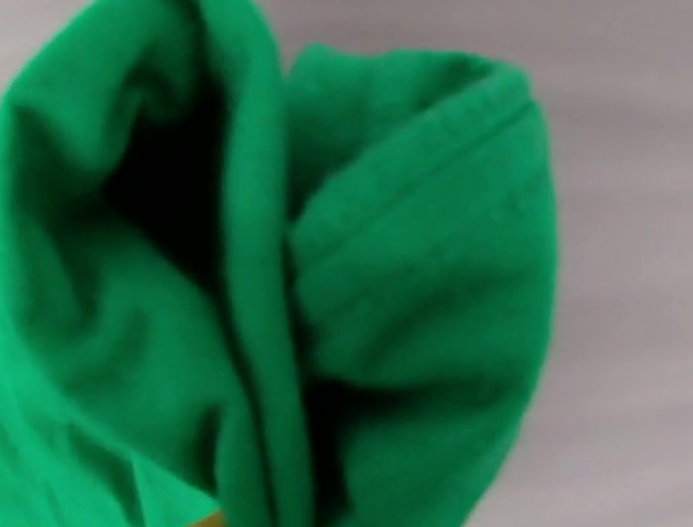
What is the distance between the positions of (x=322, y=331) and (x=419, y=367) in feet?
0.041

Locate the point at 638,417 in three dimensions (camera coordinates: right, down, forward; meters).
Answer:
(0.125, 0.067, 0.207)

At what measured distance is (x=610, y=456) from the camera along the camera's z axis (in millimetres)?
206

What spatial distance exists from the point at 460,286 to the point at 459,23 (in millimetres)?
186

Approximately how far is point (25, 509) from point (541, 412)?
0.722ft

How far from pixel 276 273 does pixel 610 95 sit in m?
0.208

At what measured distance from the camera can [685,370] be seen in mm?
208

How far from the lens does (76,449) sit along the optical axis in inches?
7.34

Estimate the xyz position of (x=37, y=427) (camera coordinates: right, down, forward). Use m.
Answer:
(-0.121, 0.066, 0.188)

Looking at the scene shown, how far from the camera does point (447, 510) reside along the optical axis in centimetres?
6.3

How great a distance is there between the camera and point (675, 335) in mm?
209

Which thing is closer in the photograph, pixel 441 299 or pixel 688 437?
pixel 441 299

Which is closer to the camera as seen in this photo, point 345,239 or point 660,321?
point 345,239

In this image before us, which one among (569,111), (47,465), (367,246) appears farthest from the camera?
(569,111)

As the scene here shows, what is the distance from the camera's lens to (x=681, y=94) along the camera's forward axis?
0.217 m

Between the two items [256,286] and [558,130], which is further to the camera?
[558,130]

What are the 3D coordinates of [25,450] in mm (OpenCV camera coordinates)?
(-132, 80, 193)

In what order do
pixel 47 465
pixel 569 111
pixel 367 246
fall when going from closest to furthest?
pixel 367 246
pixel 47 465
pixel 569 111

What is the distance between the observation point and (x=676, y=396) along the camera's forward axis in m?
0.208

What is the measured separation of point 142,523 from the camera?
187mm

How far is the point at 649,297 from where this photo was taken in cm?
21.0

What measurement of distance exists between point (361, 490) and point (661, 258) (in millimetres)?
202

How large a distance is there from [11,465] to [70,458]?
1.51 inches
